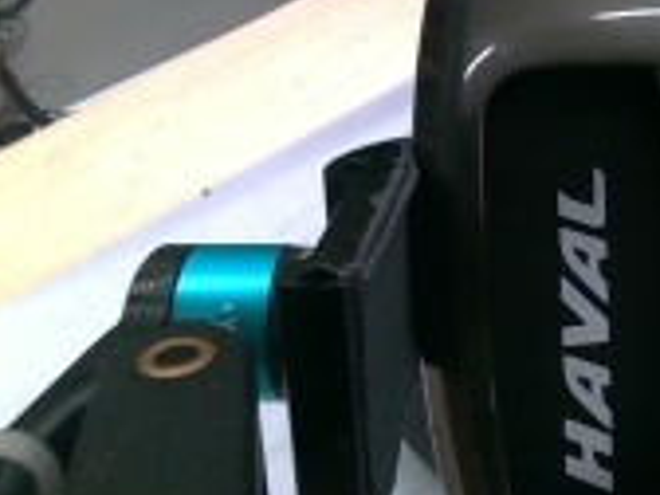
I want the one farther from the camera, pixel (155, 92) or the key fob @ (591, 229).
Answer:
pixel (155, 92)
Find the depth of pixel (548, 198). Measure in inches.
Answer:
2.9
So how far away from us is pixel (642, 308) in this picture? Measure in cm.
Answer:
7.3
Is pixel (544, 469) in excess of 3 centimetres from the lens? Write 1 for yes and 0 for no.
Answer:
1
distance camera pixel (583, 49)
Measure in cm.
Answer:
6.8
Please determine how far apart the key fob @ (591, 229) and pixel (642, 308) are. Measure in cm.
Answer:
0.9
